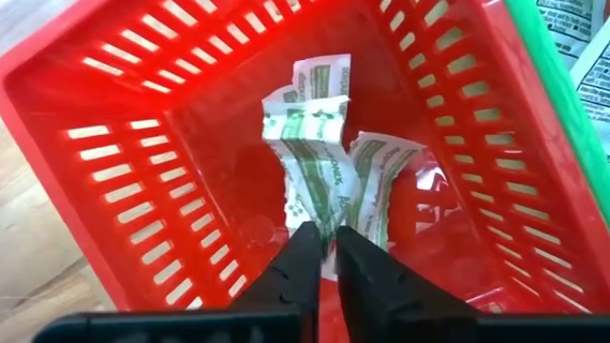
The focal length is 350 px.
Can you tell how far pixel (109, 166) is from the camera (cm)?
10.5
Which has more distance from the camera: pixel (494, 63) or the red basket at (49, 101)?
red basket at (49, 101)
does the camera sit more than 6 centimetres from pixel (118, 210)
Yes
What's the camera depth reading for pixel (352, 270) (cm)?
8.1
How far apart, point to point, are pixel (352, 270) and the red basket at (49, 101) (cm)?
9.2
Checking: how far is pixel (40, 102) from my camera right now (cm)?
9.2
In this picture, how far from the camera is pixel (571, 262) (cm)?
8.4
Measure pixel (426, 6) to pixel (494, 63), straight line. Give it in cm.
2.7
